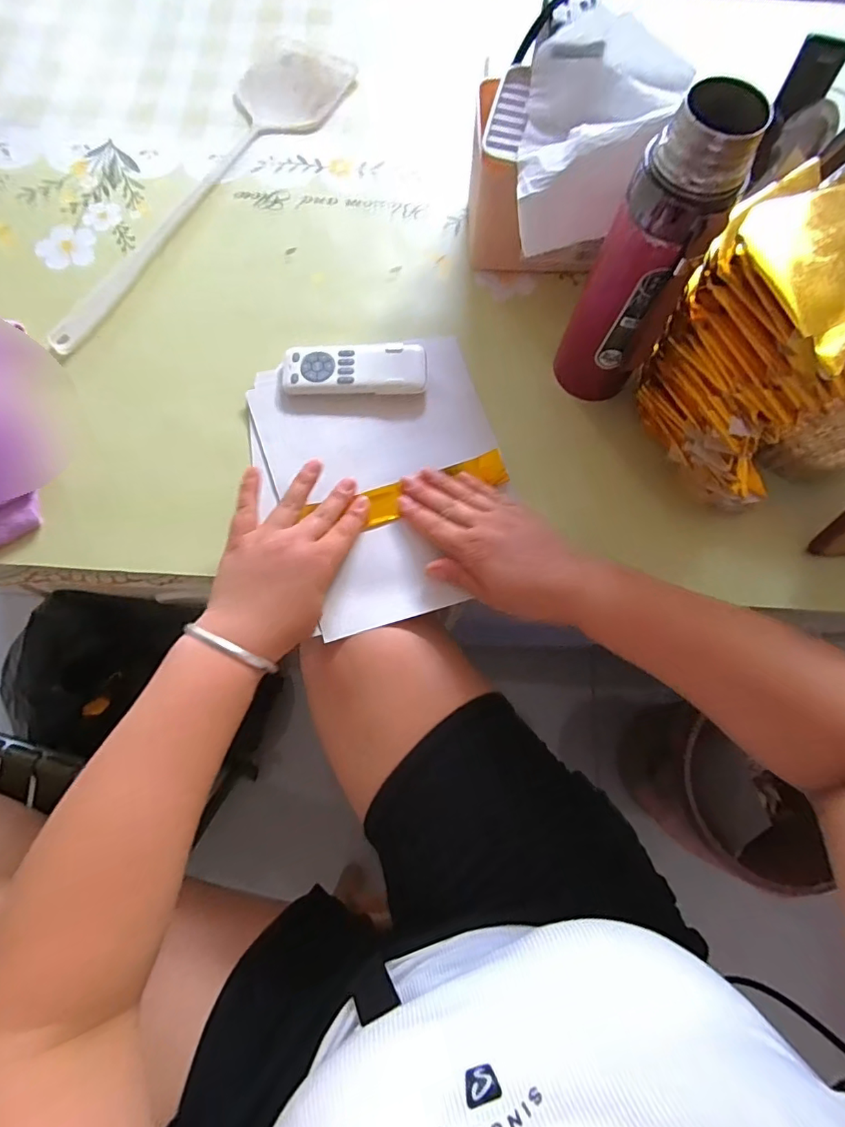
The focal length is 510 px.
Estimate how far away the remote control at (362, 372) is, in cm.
45.5
